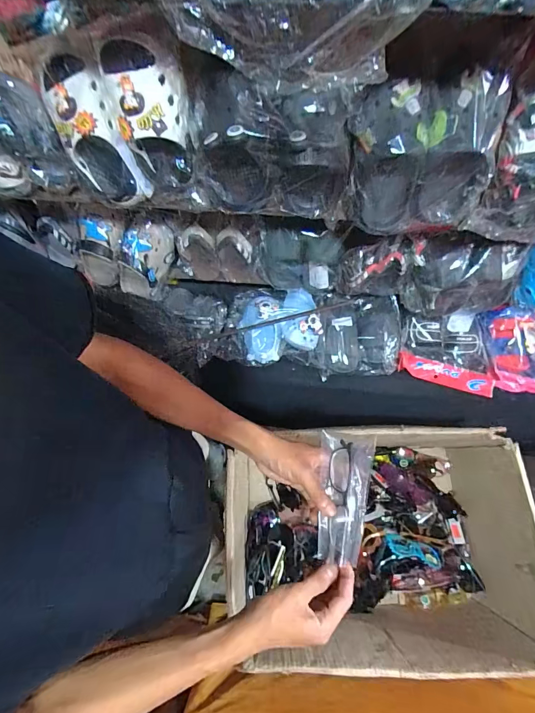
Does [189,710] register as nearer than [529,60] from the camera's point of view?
No

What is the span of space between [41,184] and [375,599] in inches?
38.31

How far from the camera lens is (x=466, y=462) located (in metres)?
0.880

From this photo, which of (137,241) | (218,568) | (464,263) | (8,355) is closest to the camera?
(8,355)

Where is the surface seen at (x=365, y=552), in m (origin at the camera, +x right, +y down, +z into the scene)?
(0.212, 0.426, 0.786)

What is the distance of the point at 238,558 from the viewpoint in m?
0.724

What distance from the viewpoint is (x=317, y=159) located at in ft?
1.371

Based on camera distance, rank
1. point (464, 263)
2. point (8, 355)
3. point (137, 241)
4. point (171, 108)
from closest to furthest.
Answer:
point (8, 355), point (171, 108), point (464, 263), point (137, 241)

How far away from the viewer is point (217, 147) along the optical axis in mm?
415

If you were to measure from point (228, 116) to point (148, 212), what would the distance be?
307 millimetres

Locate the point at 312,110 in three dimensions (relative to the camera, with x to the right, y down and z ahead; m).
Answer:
(0.049, -0.272, 0.400)

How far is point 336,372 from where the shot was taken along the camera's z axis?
75.9 centimetres

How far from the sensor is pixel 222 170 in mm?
447

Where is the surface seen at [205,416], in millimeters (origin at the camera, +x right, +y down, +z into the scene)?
(-79, 76, 458)

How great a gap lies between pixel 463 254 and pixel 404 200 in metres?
0.234

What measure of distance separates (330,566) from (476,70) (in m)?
0.561

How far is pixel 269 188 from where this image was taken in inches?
18.39

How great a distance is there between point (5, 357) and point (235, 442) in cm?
27.0

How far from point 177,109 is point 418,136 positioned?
0.284 metres

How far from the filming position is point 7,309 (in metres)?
0.374

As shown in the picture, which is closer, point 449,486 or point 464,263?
point 464,263

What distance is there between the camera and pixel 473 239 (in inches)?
24.49

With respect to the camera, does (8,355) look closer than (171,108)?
Yes
